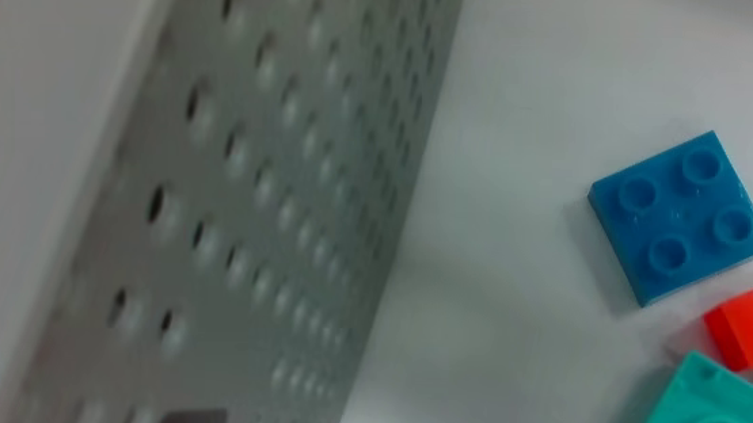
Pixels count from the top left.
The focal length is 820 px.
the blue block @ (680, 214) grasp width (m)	0.032
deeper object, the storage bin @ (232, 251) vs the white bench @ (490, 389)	white bench
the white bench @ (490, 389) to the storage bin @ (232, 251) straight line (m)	0.113
